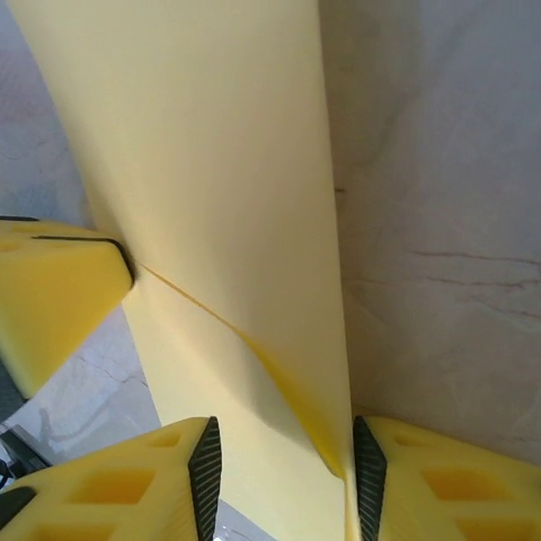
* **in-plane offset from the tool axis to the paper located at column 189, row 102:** left 0.7 inches, up 2.5 inches
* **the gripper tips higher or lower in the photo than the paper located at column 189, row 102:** lower
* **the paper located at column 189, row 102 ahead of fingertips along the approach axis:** 0.9 inches
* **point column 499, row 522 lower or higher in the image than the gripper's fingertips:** lower
